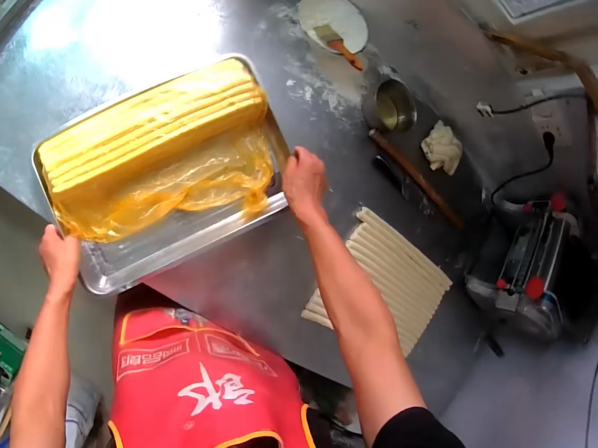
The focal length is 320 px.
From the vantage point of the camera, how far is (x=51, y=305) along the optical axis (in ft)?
1.22

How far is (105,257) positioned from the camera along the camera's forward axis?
0.55 m

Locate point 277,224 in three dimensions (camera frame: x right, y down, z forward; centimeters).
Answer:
(-5.7, 0.2, 86.6)

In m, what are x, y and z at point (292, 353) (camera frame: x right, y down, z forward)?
(-0.007, 0.316, 0.748)

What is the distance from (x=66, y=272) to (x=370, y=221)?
0.65 m

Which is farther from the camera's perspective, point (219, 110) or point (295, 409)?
point (219, 110)

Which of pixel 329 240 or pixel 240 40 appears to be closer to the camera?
pixel 329 240

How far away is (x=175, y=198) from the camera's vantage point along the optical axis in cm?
58.6

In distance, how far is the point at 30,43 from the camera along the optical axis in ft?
1.42

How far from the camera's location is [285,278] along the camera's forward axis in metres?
0.72

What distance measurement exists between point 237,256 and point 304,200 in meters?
0.25

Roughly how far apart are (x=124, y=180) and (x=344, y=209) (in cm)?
48.5

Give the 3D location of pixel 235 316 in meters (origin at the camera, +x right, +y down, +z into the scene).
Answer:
(-0.136, 0.204, 0.683)

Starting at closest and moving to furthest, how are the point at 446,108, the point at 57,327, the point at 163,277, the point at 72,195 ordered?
the point at 57,327, the point at 72,195, the point at 163,277, the point at 446,108

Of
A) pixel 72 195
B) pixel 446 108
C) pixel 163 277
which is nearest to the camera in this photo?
pixel 72 195

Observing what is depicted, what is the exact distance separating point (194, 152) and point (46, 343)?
0.43m

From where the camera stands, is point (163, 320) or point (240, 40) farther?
point (240, 40)

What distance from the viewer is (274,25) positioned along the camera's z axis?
658mm

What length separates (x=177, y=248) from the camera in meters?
0.59

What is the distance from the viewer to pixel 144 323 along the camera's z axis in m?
0.54

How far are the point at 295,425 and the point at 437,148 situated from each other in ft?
2.43

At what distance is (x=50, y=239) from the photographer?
0.44m

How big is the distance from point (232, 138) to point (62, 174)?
332mm
